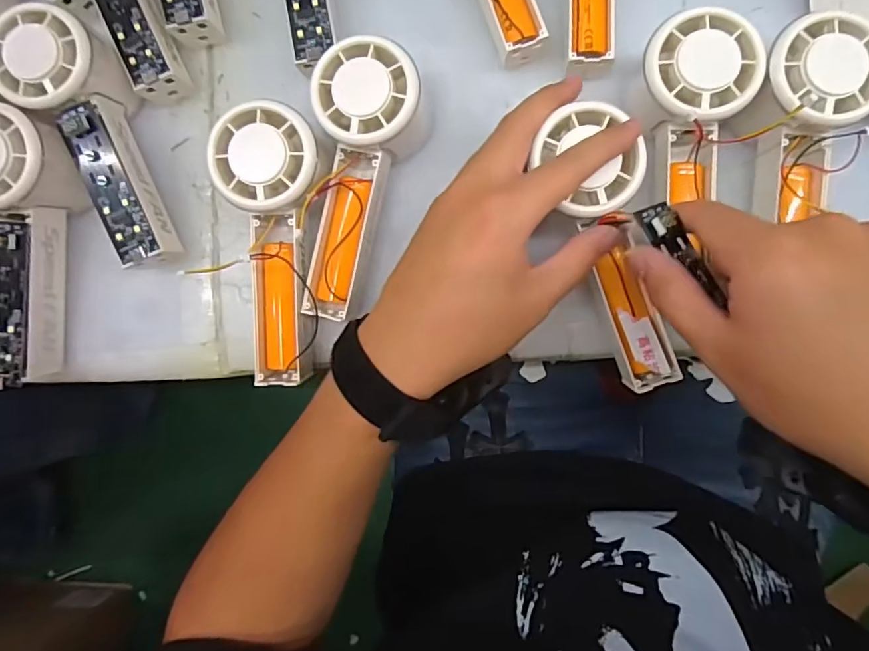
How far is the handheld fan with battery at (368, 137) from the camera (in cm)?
30.7
